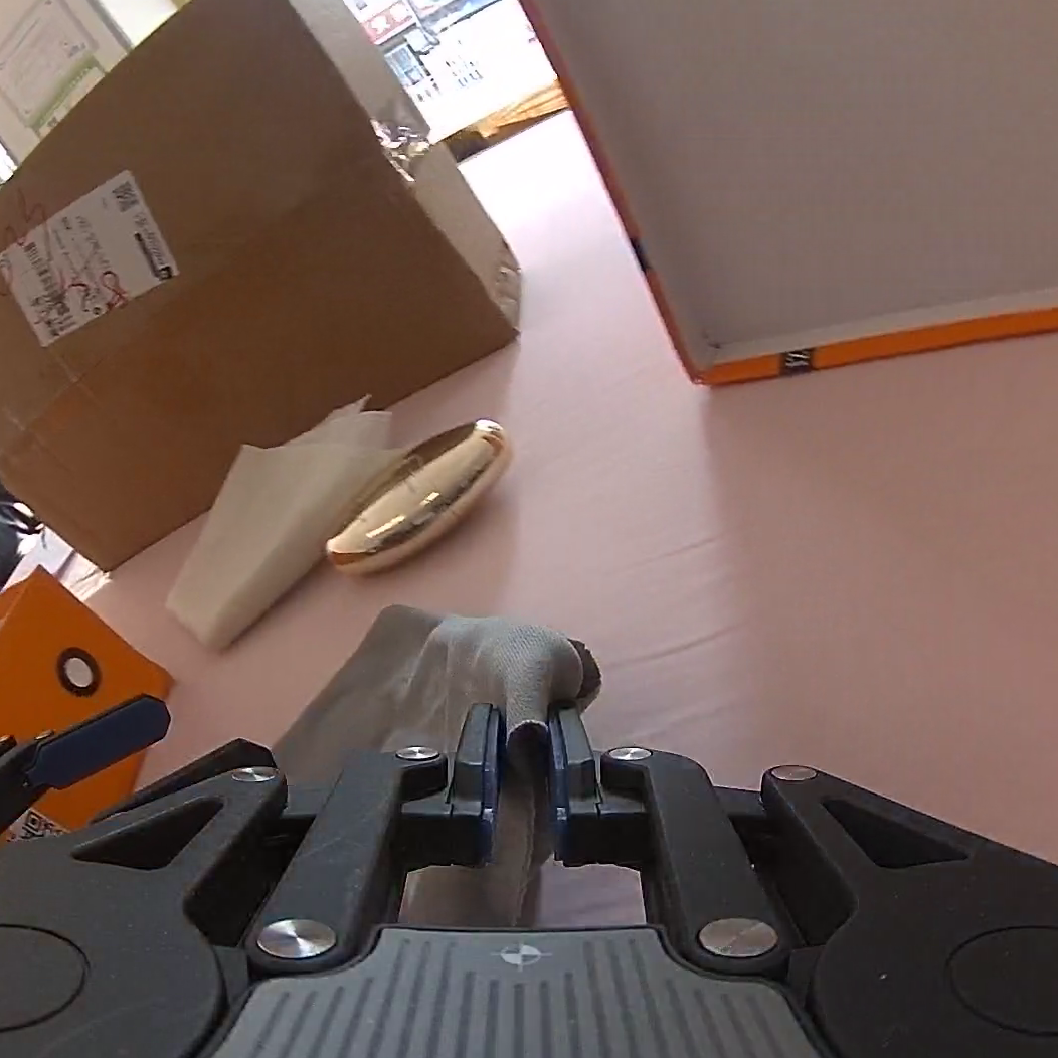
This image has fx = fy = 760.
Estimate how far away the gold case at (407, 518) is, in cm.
35.6
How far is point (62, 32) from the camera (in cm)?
127.1
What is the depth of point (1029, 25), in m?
0.179
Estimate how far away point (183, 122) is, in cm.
35.3
